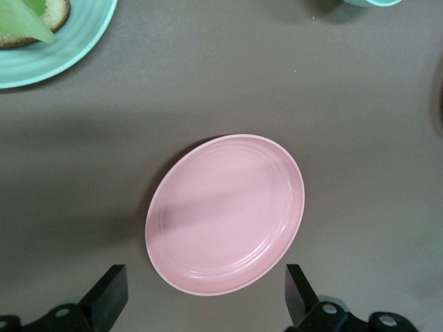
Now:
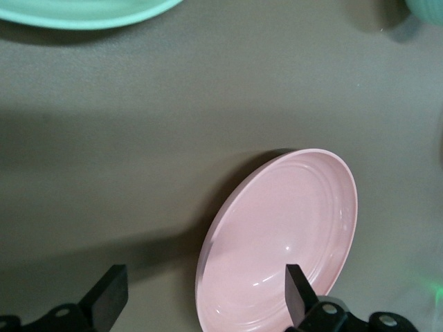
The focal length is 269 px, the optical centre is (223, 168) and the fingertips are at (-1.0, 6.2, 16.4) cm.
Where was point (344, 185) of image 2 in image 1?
[285, 160]
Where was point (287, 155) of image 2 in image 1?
[211, 141]
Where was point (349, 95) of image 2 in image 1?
[285, 81]
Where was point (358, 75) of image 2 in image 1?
[294, 61]
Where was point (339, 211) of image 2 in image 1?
[287, 183]
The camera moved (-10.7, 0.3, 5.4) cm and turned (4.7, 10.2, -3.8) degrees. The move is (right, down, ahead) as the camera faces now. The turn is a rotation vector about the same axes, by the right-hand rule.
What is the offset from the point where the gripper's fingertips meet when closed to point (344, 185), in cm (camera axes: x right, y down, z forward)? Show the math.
Match in image 1: (285, 160)
Lens distortion: small
Corrected for the turn = (285, 160) rotated by (-4.7, -10.2, 3.8) degrees = (236, 185)
Shift in x = 236 − 344 = -108 px
Pixels from centre = 236 − 223 = 13 px
Depth = (focal length × move right − pixels from centre × move ahead) / shift = (269 × (-10.7) − 13 × 5.4) / (-108) = (-2878.3 − 70.2) / (-108) = -2948.5 / (-108) = 27.3 cm
Right of the camera = (x − centre x) × depth / focal length = (344 − 223) × 27.3 / 269 = 12.3 cm
Down from the camera = (y − centre y) × depth / focal length = (185 − 168) × 27.3 / 269 = 1.7 cm
From the fingertips = (right, down, depth) − fingertips = (12.3, 1.7, 27.3) − (-1.0, 6.2, 16.4) = (13.3, -4.5, 10.9) cm
If I closed now, would that point be between the fingertips? no
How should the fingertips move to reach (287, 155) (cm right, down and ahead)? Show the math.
Match in image 1: (211, 141)
Lens distortion: small
Corrected for the turn = (211, 141) rotated by (-4.7, -10.2, 3.8) degrees = (163, 160)
Shift in x = 163 − 287 = -124 px
Pixels from centre = 163 − 223 = -60 px
Depth = (focal length × move right − pixels from centre × move ahead) / shift = (269 × (-10.7) − (-60) × 5.4) / (-124) = (-2878.3 − (-324)) / (-124) = -2554.3 / (-124) = 20.6 cm
Right of the camera = (x − centre x) × depth / focal length = (287 − 223) × 20.6 / 269 = 4.9 cm
Down from the camera = (y − centre y) × depth / focal length = (155 − 168) × 20.6 / 269 = -1.0 cm
From the fingertips = (right, down, depth) − fingertips = (4.9, -1.0, 20.6) − (-1.0, 6.2, 16.4) = (5.9, -7.2, 4.2) cm
If I closed now, would that point be between the fingertips? no
